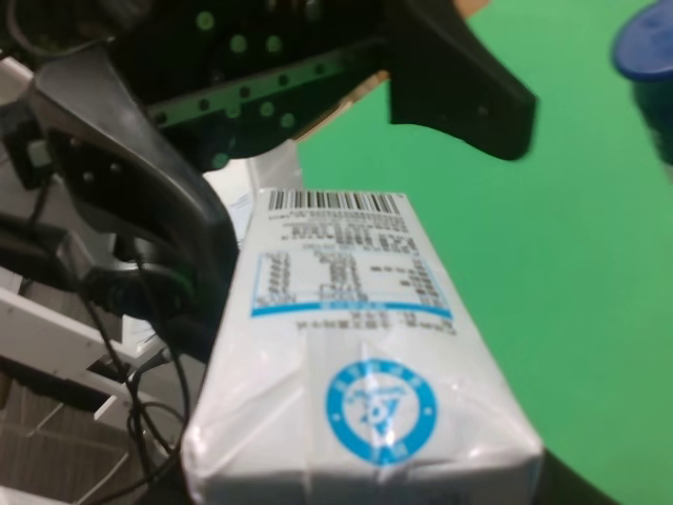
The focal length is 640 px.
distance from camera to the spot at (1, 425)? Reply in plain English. The spot at (1, 425) appears at a camera distance of 1783 mm.
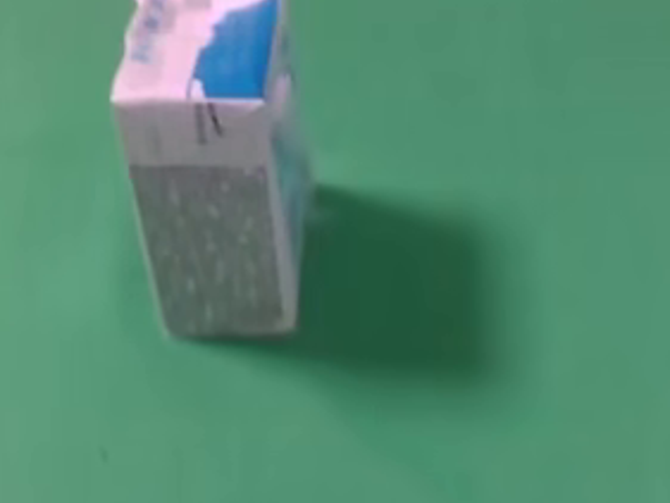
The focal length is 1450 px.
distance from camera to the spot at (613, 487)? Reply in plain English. The spot at (613, 487) appears at a camera distance of 417 mm.
